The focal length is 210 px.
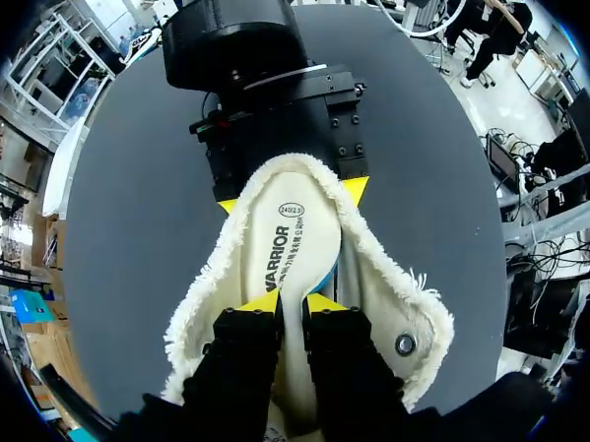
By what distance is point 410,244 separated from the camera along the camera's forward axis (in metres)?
0.156

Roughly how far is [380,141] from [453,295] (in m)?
0.163

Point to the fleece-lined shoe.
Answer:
[400,298]

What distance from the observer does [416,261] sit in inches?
6.01

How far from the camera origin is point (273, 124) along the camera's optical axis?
0.133 m

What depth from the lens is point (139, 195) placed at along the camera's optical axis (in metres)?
0.195

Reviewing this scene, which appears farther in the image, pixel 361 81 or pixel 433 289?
pixel 361 81

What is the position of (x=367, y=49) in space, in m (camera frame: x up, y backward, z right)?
(0.243, -0.208, 0.105)

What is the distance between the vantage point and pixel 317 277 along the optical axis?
10.1cm

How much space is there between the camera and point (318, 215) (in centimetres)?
12.1

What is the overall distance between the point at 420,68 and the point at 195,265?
371 millimetres

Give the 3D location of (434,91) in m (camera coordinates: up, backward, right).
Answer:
(0.167, -0.185, 0.183)

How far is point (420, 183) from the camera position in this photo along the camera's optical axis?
16.5 cm

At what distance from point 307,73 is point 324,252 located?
0.357ft

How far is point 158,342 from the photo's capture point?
15.8 centimetres

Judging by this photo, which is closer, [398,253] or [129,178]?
[398,253]

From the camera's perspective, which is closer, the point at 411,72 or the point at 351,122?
the point at 351,122

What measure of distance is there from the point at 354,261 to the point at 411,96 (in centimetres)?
21.3

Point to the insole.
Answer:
(291, 250)
